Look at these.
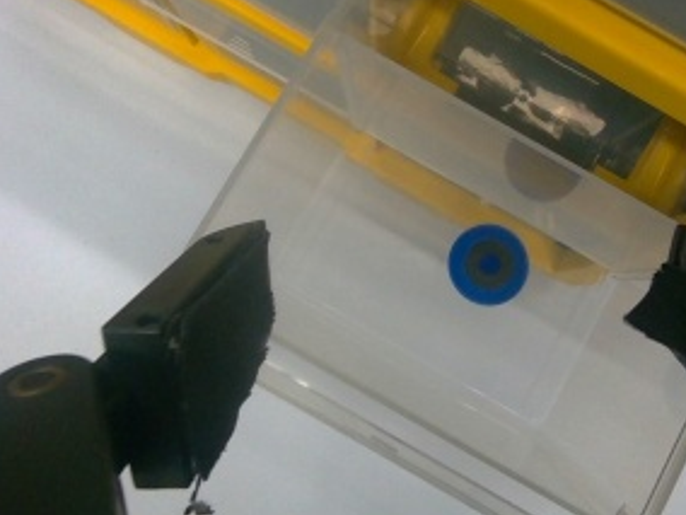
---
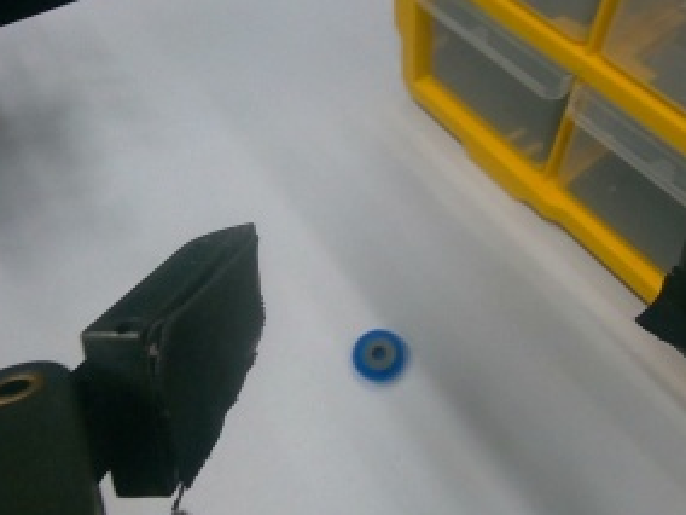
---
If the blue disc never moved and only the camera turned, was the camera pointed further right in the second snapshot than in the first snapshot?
Yes.
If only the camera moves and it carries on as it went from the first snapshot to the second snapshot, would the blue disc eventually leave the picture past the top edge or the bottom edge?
The bottom edge.
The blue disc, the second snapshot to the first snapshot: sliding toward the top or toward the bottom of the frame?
Toward the top.
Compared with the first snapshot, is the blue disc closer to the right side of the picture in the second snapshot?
No.
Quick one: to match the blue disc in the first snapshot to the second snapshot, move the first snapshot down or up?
Down.
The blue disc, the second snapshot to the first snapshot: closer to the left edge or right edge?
Right edge.
